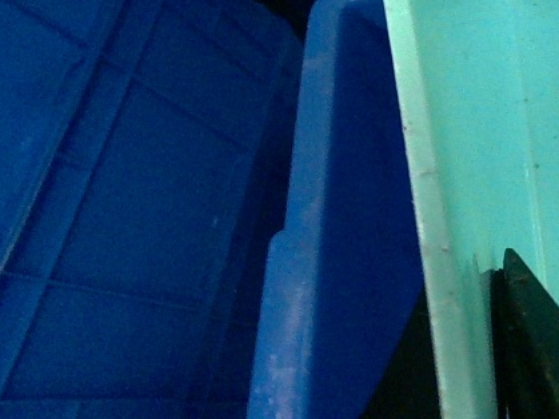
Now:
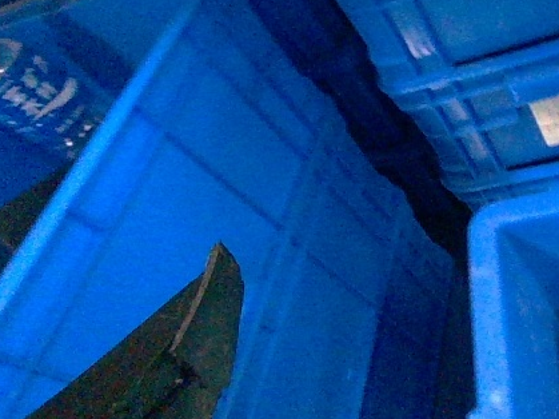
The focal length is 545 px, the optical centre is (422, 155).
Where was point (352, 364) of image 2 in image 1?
[219, 212]
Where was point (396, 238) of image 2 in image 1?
[281, 79]
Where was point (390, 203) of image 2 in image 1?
[271, 39]
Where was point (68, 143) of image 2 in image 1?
out of view
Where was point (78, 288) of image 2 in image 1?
out of view
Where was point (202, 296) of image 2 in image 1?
on the gripper
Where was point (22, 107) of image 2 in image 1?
out of view
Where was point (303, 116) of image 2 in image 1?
out of view
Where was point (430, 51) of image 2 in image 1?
out of view
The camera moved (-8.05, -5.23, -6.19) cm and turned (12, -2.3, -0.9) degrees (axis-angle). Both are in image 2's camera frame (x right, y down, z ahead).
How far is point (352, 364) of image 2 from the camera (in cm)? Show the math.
Match in image 1: (219, 212)
Lens distortion: small
Without the rotation = (219, 212) rotated by (-12, 2.3, 0.9) degrees = (233, 327)
Parallax in x = 233 − 352 = -119 px
Pixels from centre = 233 − 422 = -189 px
Depth = (focal length × move right − pixels from centre × move ahead) ÷ parallax = (545 × (-8.05) − (-189) × (-6.19)) ÷ (-119) = (-4387.25 − 1169.91) ÷ (-119) = -5557.16 ÷ (-119) = 46.7 cm
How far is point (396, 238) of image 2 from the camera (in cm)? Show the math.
Match in image 1: (281, 79)
Lens distortion: small
Without the rotation = (281, 79) rotated by (-12, 2.3, 0.9) degrees = (305, 192)
Parallax in x = 305 − 396 = -91 px
Pixels from centre = 305 − 422 = -117 px
Depth = (focal length × move right − pixels from centre × move ahead) ÷ parallax = (545 × (-8.05) − (-117) × (-6.19)) ÷ (-91) = (-4387.25 − 724.23) ÷ (-91) = -5111.48 ÷ (-91) = 56.2 cm
